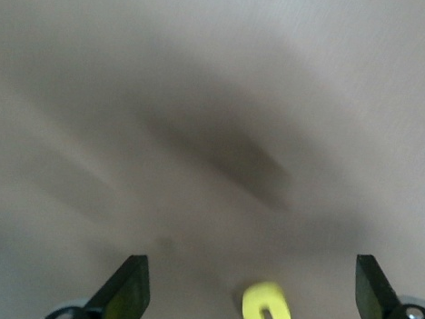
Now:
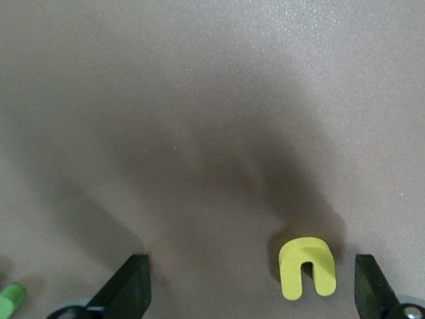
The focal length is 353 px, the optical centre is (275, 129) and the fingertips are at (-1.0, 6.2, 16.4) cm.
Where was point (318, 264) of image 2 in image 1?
[275, 307]
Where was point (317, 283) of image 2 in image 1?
out of view
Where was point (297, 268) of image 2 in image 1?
[255, 311]
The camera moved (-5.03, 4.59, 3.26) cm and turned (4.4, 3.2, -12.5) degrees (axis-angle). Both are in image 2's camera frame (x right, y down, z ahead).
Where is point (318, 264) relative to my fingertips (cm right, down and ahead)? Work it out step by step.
Same point in image 1: (275, 307)
Lens distortion: small
With the camera's turn undone = (275, 307) rotated by (-4.4, -3.2, 12.5) degrees = (212, 336)
Disparity in x = 212 - 318 = -106 px
Pixels from centre = 212 - 275 = -63 px
Depth = (focal length * move right - pixels from centre * move ahead) / disparity = (353 * (-5.03) - (-63) * 3.26) / (-106) = (-1775.59 - (-205.38)) / (-106) = -1570.21 / (-106) = 14.8 cm
Right of the camera = (x - centre x) * depth / focal length = (318 - 275) * 14.8 / 353 = 1.8 cm
Down from the camera = (y - centre y) * depth / focal length = (264 - 129) * 14.8 / 353 = 5.7 cm
From the fingertips = (right, down, depth) - fingertips = (1.8, 5.7, 14.8) - (-1.0, 6.2, 16.4) = (2.8, -0.5, -1.6) cm
Between the fingers? maybe
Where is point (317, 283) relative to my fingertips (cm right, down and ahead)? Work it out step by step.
Same point in image 1: out of view, so can't triangulate
Depth: about 14.6 cm
Right of the camera = (x - centre x) * depth / focal length = (317 - 275) * 14.6 / 353 = 1.7 cm
Down from the camera = (y - centre y) * depth / focal length = (283 - 129) * 14.6 / 353 = 6.4 cm
From the fingertips = (right, down, depth) - fingertips = (1.7, 6.4, 14.6) - (-1.0, 6.2, 16.4) = (2.7, 0.2, -1.8) cm
Between the fingers? maybe
